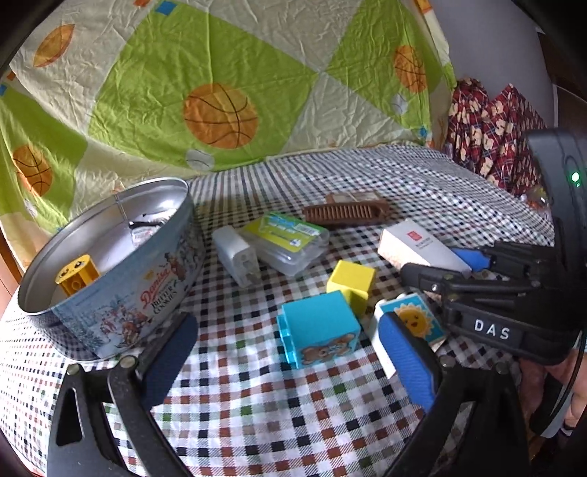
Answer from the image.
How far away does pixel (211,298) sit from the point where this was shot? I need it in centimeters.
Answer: Estimated at 18.0 cm.
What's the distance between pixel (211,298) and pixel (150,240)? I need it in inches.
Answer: They're about 2.8 in apart.
